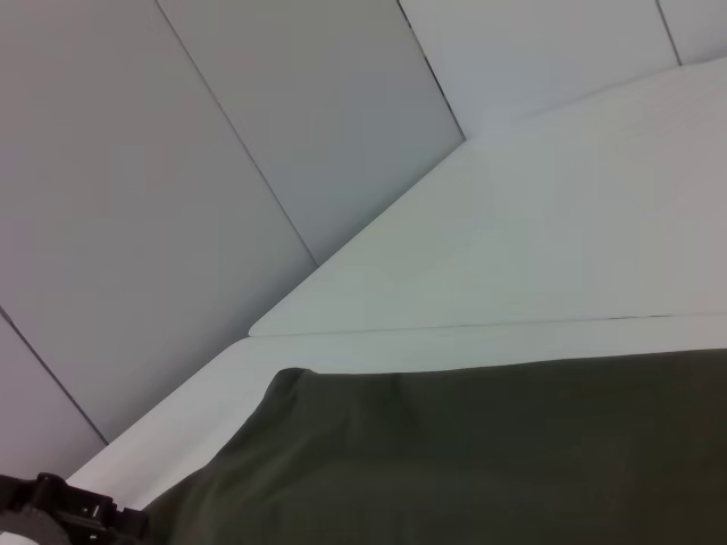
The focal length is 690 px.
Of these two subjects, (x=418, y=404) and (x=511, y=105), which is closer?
(x=418, y=404)

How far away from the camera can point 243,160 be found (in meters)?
0.997

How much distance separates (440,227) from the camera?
888 millimetres

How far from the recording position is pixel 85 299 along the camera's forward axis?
0.866 metres

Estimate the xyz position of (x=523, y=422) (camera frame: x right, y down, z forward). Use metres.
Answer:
(0.096, 0.093, 0.432)

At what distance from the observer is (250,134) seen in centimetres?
100.5

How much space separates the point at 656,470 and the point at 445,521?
0.384 ft

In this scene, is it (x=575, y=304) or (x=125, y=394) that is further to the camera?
(x=125, y=394)

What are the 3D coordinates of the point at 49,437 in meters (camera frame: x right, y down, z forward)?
(-0.385, 0.196, 0.835)

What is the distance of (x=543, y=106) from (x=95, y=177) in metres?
0.692

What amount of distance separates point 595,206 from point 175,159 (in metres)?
0.557

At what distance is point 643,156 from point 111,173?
638 mm

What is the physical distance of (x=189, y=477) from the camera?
61.7 cm

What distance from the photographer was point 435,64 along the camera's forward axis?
1198 mm

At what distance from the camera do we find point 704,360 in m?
0.395

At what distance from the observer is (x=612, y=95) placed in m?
1.006

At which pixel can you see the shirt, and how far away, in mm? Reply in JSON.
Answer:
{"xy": [477, 453], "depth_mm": 428}

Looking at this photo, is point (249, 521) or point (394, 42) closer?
point (249, 521)
